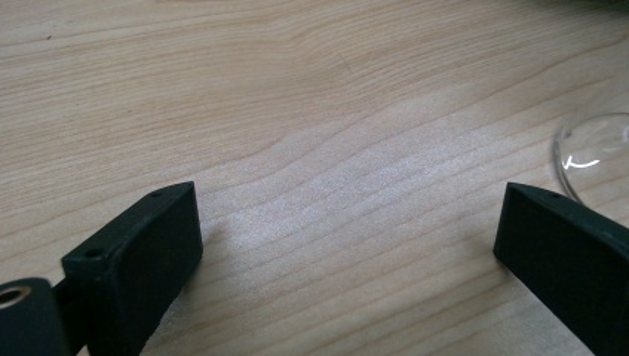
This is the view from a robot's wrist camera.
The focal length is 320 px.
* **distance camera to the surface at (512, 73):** 131 mm
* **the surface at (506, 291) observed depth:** 93 mm
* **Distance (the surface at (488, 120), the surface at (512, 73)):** 28 mm
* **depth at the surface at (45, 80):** 130 mm
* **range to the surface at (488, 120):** 120 mm
